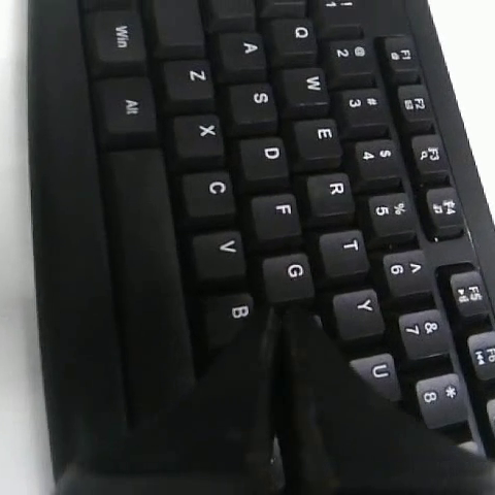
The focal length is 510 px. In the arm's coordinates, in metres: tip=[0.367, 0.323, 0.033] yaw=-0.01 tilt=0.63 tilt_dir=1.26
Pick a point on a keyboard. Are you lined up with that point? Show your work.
Keyboard: pixel (240, 155)
Going straight down, the gripper lands at: (258, 366)
Error right in the image ≈ -0.007 m
Error up in the image ≈ 0.063 m
Image right, in the arm's axes = (cos(yaw), sin(yaw)) = (cos(-0.01), sin(-0.01)) = (1.000, -0.010)
Image up, in the arm's axes = (-sin(yaw), cos(yaw)) = (0.010, 1.000)
Move = error right · image right + error up · image up = -0.007 · (1.000, -0.010) + 0.063 · (0.010, 1.000) = (-0.006, 0.063) m
Goal = tip + move = (0.367, 0.323) + (-0.006, 0.063) = (0.361, 0.386) m
Distance to move = √((-0.006)² + 0.063²) = 0.063 m
Lined up (within 0.02 m)? 0.063 ≥ 0.02, so no
